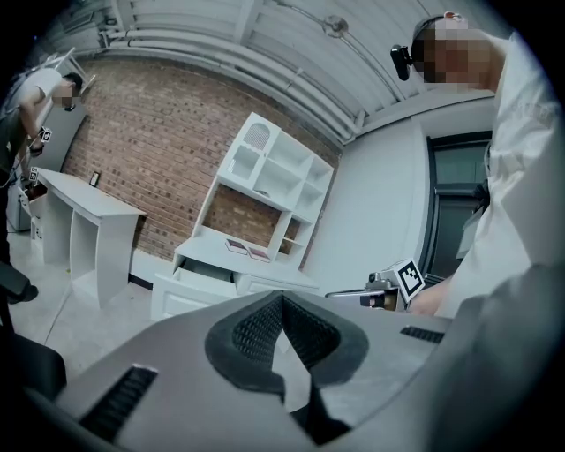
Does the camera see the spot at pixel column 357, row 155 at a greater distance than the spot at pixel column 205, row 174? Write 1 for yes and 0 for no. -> 1
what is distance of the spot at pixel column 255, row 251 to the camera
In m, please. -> Roughly 1.25 m from the viewpoint.
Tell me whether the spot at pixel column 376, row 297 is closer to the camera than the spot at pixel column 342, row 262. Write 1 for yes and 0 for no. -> 1
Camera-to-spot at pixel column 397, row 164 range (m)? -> Maybe 1.04 m.
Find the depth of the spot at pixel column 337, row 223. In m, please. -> Around 1.51 m.
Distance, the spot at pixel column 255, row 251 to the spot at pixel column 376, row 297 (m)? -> Somewhere around 1.15 m.
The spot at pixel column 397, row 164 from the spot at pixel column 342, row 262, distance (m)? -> Estimated: 1.18 m.
